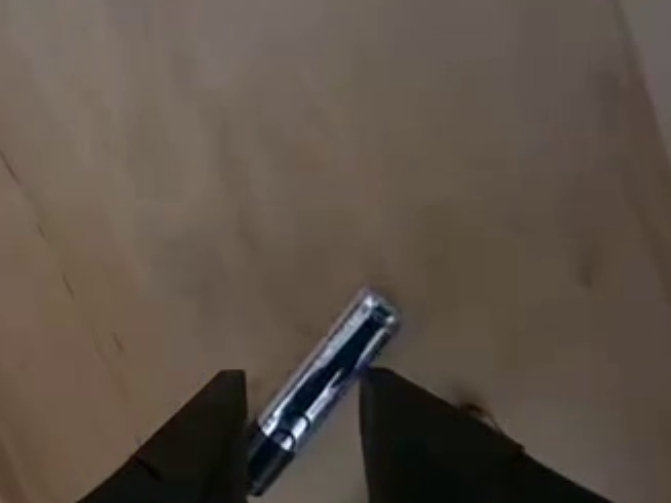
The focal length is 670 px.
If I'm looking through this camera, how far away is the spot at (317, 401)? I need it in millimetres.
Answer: approx. 123 mm
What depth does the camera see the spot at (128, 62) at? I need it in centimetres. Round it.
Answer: approx. 11 cm
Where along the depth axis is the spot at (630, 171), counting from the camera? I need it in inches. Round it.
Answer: approx. 5 in
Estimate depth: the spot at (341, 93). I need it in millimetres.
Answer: approx. 115 mm
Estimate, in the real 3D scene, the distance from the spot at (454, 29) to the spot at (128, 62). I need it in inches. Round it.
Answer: approx. 2 in
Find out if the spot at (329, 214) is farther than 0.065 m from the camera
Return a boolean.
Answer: true
